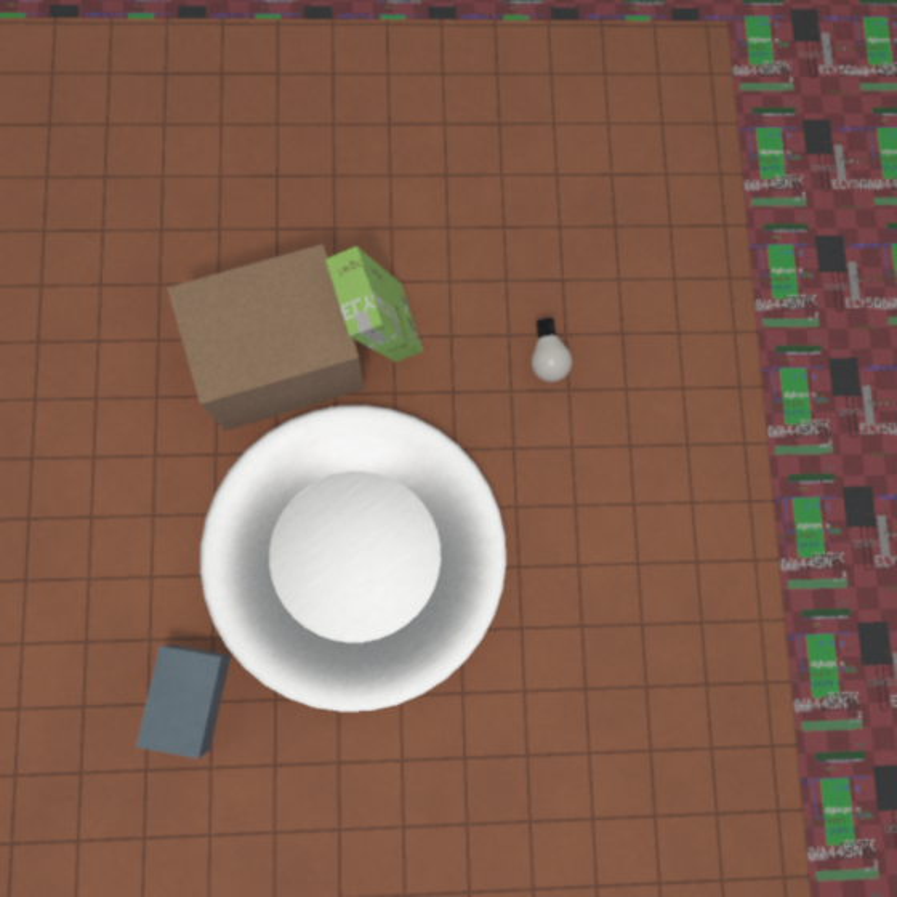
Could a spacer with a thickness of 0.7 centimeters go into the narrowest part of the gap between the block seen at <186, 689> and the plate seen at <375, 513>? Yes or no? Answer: No
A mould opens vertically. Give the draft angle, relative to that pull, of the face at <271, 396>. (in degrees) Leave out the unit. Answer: 0
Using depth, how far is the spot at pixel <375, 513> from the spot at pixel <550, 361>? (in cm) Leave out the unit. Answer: 16.0
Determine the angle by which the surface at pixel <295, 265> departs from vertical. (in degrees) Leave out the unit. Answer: 90
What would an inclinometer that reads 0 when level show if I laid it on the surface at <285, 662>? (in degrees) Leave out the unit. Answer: 13
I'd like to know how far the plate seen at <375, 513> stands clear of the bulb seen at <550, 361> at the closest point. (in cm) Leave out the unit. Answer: 7.7
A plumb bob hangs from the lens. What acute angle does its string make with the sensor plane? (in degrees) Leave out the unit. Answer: 79
